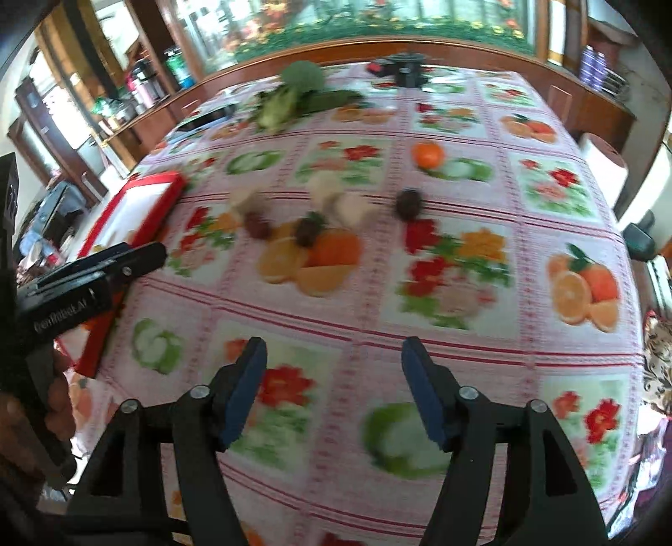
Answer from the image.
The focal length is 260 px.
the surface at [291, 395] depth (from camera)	157 mm
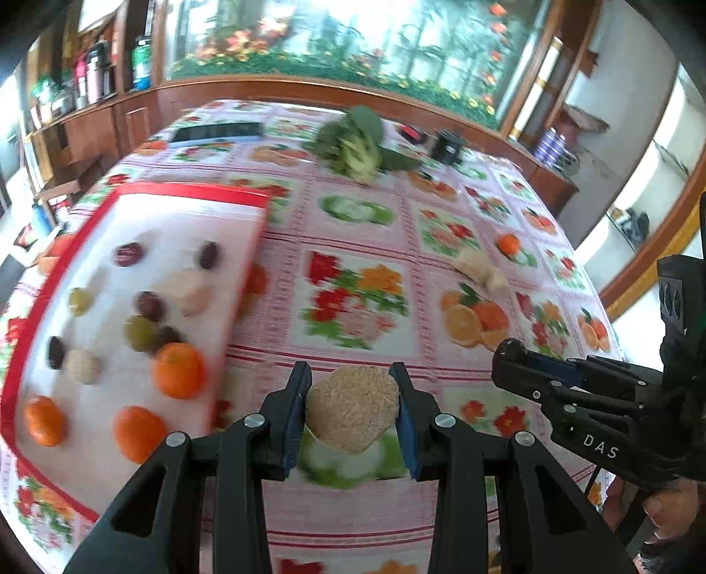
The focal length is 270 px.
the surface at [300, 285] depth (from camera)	222 mm
